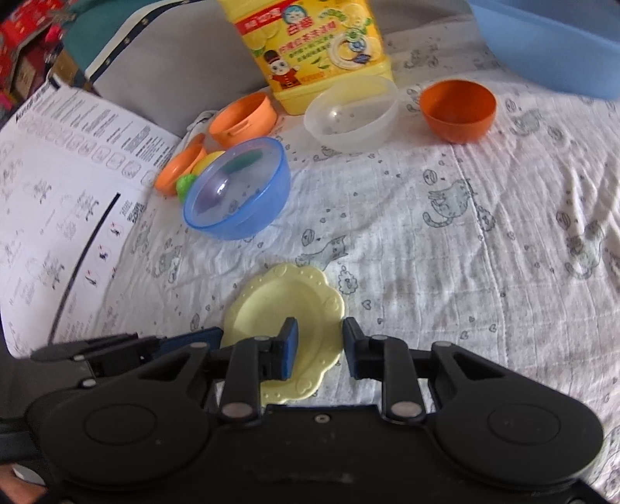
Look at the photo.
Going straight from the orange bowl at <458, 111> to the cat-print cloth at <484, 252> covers 13.9cm.
